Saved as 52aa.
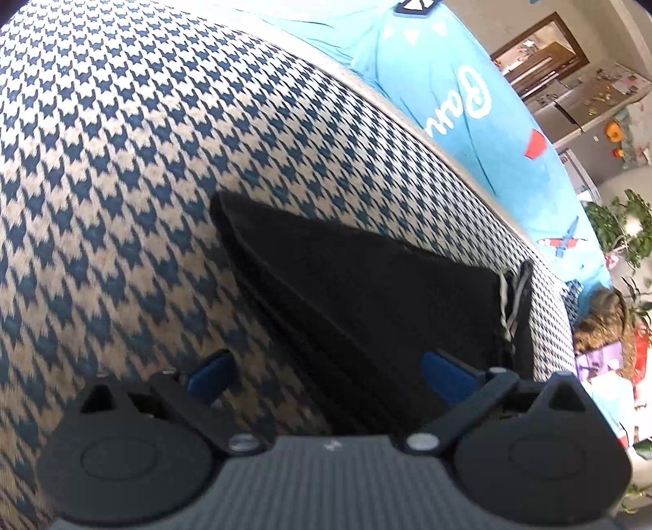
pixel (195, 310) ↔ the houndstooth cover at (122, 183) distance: 9.2 cm
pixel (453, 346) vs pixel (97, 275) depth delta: 12.2 cm
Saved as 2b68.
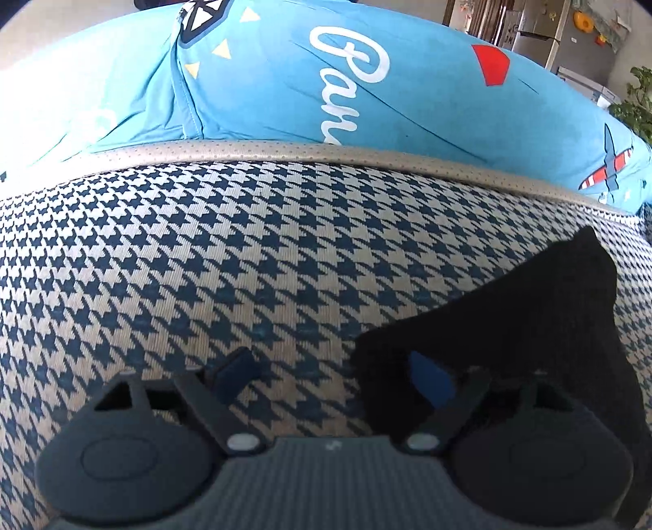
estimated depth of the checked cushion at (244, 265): 18.9 cm
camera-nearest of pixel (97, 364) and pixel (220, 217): Pixel (97, 364)
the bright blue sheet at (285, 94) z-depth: 25.9 cm
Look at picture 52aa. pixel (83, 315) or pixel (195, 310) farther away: Pixel (195, 310)
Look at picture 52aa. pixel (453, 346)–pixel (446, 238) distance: 14.1 cm
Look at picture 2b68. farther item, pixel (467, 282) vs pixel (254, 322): Pixel (467, 282)
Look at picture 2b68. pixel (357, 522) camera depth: 3.7 cm
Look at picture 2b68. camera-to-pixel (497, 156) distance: 31.8 cm
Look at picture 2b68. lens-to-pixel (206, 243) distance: 19.6 cm
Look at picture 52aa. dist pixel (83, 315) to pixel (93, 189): 7.6 cm
